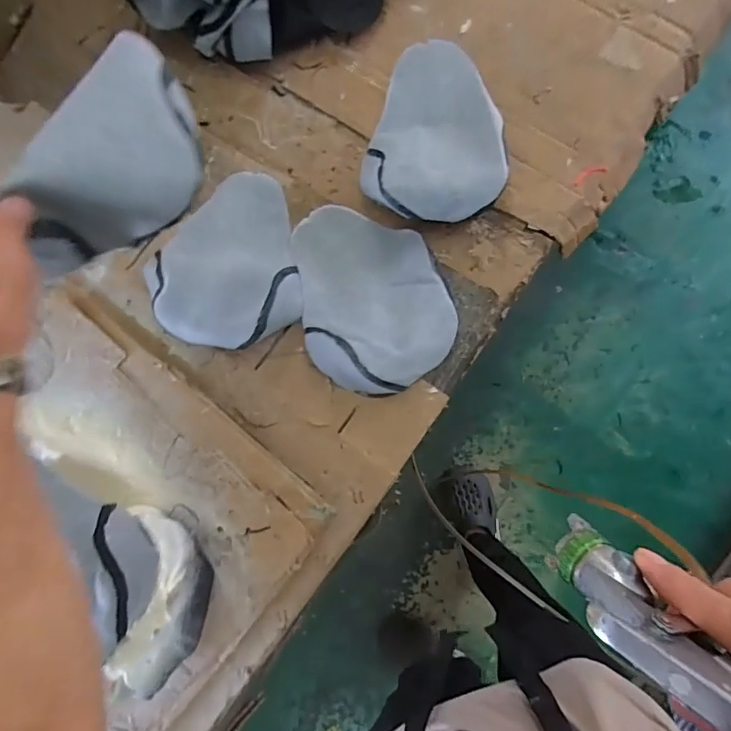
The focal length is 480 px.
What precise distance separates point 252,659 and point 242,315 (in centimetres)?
45.0

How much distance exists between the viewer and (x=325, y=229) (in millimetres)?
701

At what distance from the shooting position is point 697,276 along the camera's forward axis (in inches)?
53.06

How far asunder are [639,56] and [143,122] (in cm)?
71.2

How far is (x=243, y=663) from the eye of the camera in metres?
0.63

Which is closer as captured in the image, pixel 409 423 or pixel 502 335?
pixel 409 423

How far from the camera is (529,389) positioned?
1.34 meters

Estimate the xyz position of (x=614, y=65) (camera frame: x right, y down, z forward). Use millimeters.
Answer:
(364, -439, 703)

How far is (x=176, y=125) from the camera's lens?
376mm

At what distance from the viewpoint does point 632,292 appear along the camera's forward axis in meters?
1.35

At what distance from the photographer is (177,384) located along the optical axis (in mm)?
648

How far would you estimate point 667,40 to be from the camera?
0.69 m

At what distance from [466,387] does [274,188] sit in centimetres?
82.4

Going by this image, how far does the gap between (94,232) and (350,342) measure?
313mm

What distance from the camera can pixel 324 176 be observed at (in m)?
0.72

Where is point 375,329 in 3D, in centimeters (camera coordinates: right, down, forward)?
(1.3, -4.6, 61.2)

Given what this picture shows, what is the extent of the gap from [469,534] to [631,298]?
0.79 m

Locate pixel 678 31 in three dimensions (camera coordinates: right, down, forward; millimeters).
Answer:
(452, -481, 692)

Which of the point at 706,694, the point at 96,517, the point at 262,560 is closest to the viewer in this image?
the point at 706,694

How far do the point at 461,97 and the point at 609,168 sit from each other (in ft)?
0.77

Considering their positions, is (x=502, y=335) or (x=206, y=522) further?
(x=502, y=335)

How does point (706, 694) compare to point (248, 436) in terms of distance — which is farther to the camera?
point (248, 436)

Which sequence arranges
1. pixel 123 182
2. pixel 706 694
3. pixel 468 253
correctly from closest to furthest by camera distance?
pixel 706 694
pixel 123 182
pixel 468 253
